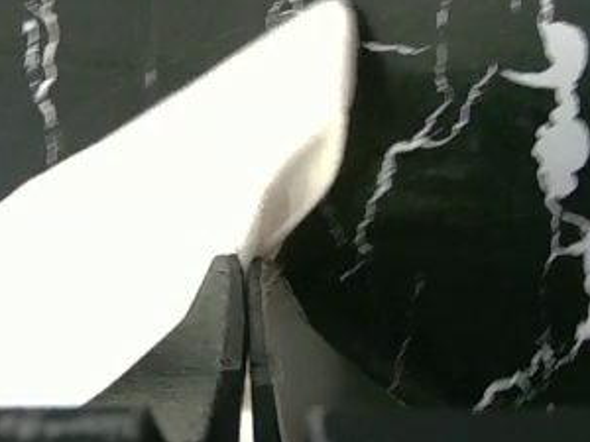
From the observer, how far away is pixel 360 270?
150mm

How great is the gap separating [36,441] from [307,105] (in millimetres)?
122

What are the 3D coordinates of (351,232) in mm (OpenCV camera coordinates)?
(11, 2, 151)

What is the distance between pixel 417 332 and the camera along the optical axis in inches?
5.70

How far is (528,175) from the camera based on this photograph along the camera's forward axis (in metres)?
0.132

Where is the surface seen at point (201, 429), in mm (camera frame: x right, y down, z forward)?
(-9, 19, 71)

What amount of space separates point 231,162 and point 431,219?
0.147 ft

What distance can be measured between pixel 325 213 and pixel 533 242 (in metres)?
0.041

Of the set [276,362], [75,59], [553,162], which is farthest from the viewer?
[75,59]

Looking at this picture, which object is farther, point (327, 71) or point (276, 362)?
point (327, 71)

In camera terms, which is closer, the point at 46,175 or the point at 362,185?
the point at 362,185

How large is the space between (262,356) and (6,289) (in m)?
0.133

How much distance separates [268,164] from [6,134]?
9.1 cm

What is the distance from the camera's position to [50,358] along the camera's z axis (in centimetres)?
19.8

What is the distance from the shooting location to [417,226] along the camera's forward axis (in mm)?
143

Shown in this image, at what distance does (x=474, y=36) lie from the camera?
0.443 feet

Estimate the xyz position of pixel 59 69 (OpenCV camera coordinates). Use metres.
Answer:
(-0.061, -0.039, 0.195)

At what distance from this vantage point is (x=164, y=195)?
17.3 cm

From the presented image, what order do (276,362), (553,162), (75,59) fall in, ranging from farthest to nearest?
(75,59) > (553,162) > (276,362)

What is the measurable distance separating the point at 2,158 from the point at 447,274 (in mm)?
131

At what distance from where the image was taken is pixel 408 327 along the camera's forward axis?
0.146 metres

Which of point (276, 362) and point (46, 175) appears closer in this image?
point (276, 362)

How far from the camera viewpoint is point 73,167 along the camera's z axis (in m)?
0.192
